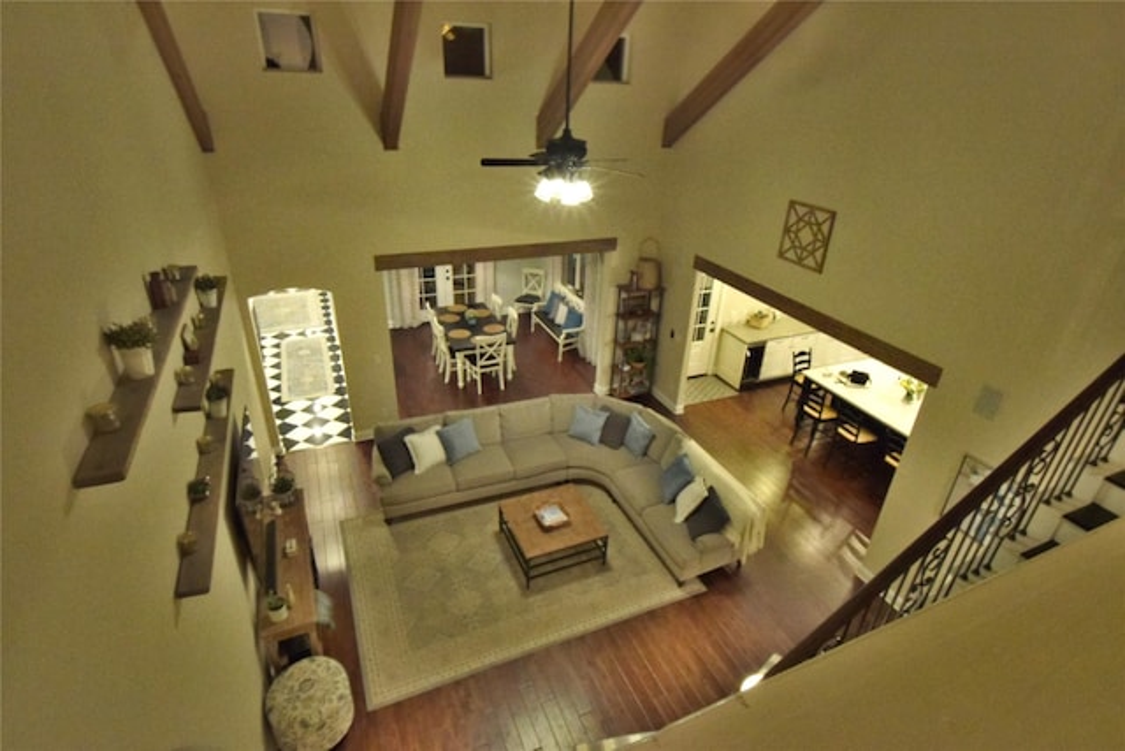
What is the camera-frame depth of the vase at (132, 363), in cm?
237.5
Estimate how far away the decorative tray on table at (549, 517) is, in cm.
569.5
